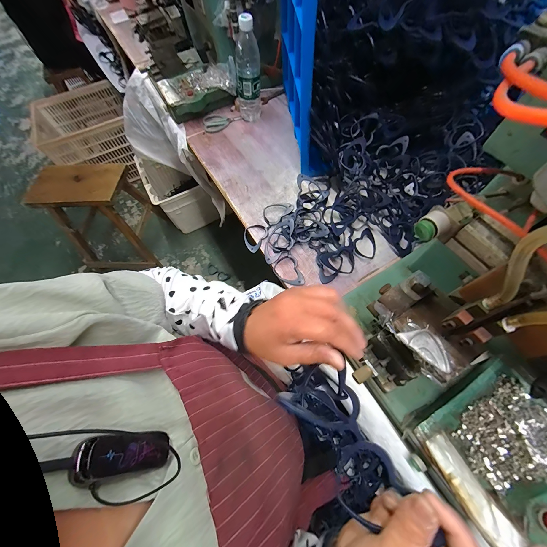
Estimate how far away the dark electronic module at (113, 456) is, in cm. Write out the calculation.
Edge pixels: (69, 471), (170, 446)
Real size ~ 7.4 cm
Size in the image = sqrt((170 - 69)**2 + (471 - 446)**2) = 104 px
Focal length ~ 240 px
Depth = focal length * real size / size in the image = 240 * 7.4 / 104 = 17.1 cm
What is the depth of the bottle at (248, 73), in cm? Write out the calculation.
Edge pixels: (246, 12), (248, 121)
Real size ~ 30.3 cm
Size in the image = sqrt((248 - 246)**2 + (121 - 12)**2) = 109 px
Depth = focal length * real size / size in the image = 240 * 30.3 / 109 = 66.7 cm
